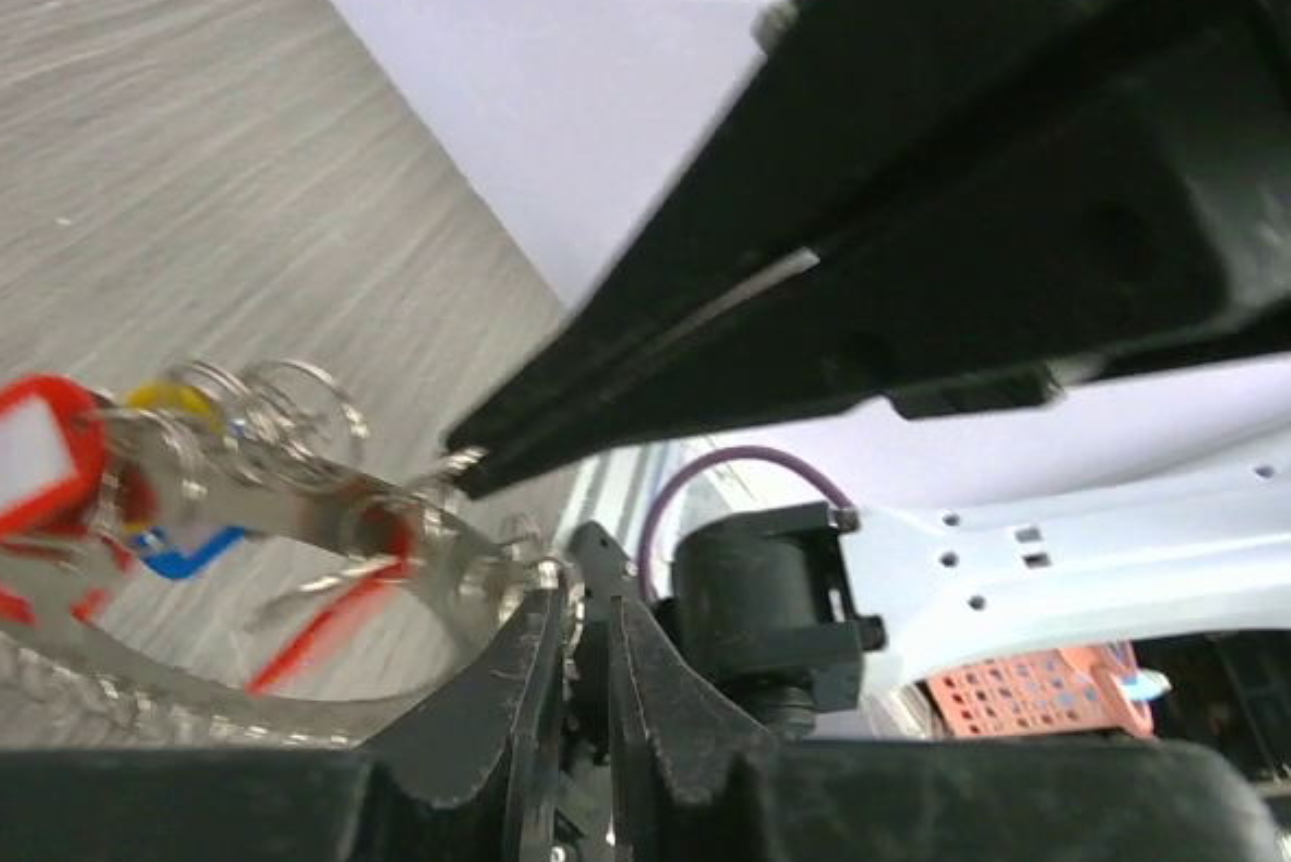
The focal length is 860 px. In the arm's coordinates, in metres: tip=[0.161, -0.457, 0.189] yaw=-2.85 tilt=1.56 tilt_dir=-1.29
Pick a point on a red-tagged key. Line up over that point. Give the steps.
Red-tagged key: pixel (18, 459)
Going straight down, the gripper lands at: (580, 609)
Error right in the picture ≈ -0.077 m
Error up in the picture ≈ 0.017 m
Picture right, in the arm's axes = (cos(yaw), sin(yaw)) = (cos(-2.85), sin(-2.85)) = (-0.958, -0.287)
Picture up, in the arm's axes = (-sin(yaw), cos(yaw)) = (0.287, -0.958)
Move = error right · picture right + error up · picture up = -0.077 · (-0.958, -0.287) + 0.017 · (0.287, -0.958) = (0.079, 0.006) m
Goal = tip + move = (0.161, -0.457) + (0.079, 0.006) = (0.240, -0.451) m
Length of the move = √(0.079² + 0.006²) = 0.079 m
Already lined up (within 0.02 m)? 0.079 ≥ 0.02, so no
